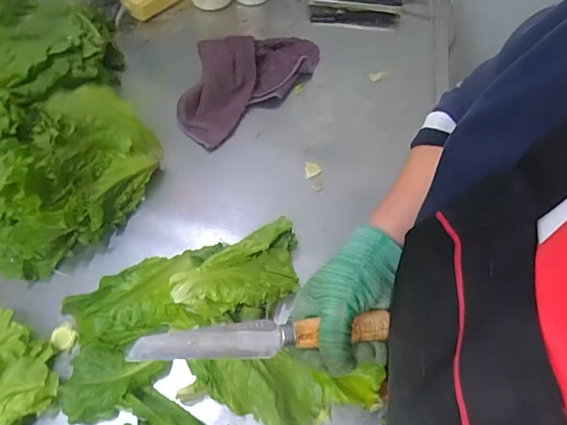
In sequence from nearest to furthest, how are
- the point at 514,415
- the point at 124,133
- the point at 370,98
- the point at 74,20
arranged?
the point at 514,415
the point at 124,133
the point at 74,20
the point at 370,98

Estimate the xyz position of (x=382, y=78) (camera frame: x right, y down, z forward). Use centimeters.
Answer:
(15.5, -21.0, 69.9)

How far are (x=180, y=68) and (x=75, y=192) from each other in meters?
0.395

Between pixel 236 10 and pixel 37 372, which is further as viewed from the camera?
pixel 236 10

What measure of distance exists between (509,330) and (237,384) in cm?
27.7

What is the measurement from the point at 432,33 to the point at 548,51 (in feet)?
1.859

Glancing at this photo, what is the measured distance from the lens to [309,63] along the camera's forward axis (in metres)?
0.694

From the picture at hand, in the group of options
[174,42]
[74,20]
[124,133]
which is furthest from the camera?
[174,42]

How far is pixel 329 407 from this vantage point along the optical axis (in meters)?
0.436

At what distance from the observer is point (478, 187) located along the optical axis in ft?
0.883

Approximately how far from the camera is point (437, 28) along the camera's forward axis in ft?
2.511

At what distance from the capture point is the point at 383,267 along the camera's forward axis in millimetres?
358

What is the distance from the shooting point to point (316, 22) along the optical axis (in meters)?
0.785

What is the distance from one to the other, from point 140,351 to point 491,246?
24.3 cm

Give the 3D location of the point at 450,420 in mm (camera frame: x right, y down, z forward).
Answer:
(95, 118, 256)

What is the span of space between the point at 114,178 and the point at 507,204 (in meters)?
0.434

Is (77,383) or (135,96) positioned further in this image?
(135,96)

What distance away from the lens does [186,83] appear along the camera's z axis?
82.9cm

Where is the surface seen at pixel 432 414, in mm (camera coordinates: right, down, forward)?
(89, 121, 270)

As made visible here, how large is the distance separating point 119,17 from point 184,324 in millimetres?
579

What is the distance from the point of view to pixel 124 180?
546mm

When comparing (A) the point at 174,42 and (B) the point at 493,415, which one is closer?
(B) the point at 493,415

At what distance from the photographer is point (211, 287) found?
1.479ft
